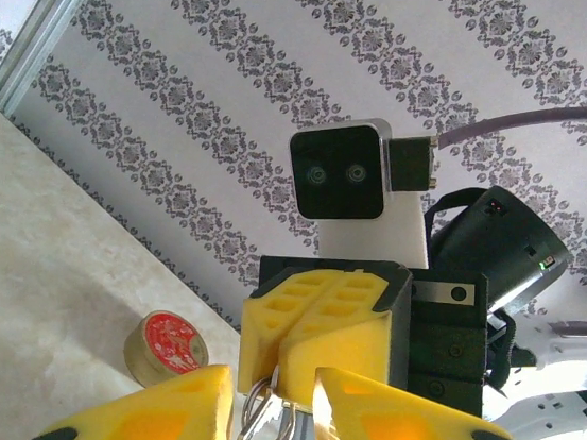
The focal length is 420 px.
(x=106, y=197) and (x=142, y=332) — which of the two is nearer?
(x=142, y=332)

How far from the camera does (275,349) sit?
0.118 metres

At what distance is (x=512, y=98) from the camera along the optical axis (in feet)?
2.077

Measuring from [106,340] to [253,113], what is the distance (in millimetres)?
409

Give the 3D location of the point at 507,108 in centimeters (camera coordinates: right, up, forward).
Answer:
(31.7, 16.4, 63.8)

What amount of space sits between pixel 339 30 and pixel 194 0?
0.232 m

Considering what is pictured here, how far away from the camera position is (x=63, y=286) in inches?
19.01

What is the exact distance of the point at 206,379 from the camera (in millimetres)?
81

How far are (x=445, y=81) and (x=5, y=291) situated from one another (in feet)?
2.093

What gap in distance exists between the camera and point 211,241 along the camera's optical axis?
74.1 centimetres

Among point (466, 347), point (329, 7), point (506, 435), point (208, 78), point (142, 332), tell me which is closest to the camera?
point (506, 435)

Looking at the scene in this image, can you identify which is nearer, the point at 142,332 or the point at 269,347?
the point at 269,347

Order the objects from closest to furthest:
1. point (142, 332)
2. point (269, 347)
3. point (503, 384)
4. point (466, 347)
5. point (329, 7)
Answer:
point (269, 347) < point (466, 347) < point (503, 384) < point (142, 332) < point (329, 7)

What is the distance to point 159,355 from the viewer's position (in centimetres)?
45.9

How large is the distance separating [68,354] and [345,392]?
435 mm

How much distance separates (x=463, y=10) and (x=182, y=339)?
597 mm

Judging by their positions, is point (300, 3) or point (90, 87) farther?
point (90, 87)

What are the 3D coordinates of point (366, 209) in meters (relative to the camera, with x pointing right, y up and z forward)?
(0.033, 0.004, 0.190)

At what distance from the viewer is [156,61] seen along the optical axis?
0.684 m

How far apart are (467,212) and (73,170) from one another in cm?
70.7

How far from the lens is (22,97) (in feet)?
2.364

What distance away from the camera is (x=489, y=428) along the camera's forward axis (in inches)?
2.60

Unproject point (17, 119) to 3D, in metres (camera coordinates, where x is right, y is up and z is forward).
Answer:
(-0.501, 0.182, 0.731)
